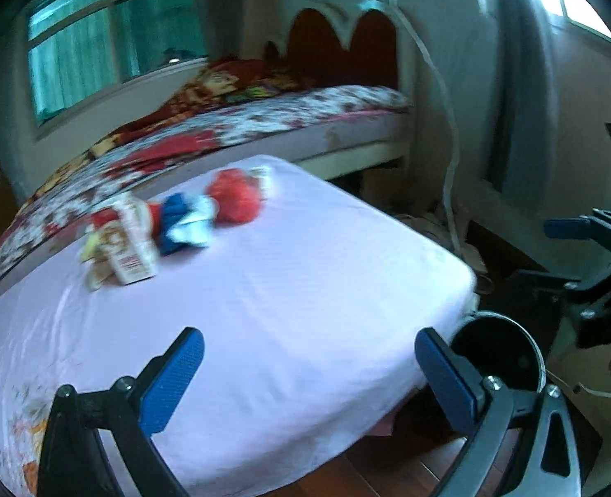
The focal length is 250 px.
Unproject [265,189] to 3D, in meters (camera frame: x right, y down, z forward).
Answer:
(-0.061, -0.090, 0.376)

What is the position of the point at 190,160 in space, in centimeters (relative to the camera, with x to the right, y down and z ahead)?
(-28.6, -22.1, 55.5)

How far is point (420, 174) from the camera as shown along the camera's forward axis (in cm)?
103.5

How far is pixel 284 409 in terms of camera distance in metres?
0.15

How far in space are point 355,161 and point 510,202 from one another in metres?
0.56

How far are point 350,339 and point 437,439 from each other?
0.49 m

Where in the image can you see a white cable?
(455,146)

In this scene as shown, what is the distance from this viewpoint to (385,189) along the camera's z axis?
1.06m

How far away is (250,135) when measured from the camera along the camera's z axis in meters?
0.60

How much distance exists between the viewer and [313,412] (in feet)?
0.50

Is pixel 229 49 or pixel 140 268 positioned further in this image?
pixel 229 49

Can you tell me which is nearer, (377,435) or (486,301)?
(377,435)

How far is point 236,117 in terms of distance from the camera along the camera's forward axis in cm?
64.4

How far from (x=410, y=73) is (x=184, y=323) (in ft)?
3.68

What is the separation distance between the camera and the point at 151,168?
0.51 metres

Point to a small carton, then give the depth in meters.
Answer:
[129,244], 0.247 meters

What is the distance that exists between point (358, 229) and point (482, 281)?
2.377 feet

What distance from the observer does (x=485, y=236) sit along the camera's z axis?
0.85 metres

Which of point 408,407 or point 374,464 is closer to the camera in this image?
point 374,464

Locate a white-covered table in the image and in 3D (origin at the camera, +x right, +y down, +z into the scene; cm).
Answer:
(298,289), at (-0.7, 3.9, 23.9)
